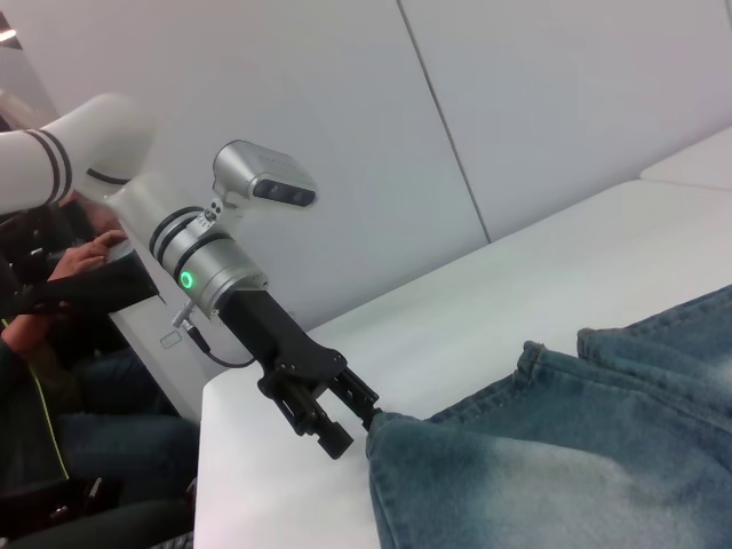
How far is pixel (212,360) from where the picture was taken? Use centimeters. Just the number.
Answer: 86.0
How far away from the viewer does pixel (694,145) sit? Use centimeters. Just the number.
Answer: 90.6
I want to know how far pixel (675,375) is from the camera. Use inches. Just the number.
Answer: 17.3
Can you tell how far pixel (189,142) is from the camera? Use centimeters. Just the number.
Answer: 78.5
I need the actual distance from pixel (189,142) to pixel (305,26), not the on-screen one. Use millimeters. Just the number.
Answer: 184
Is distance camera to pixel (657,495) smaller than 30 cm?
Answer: Nope
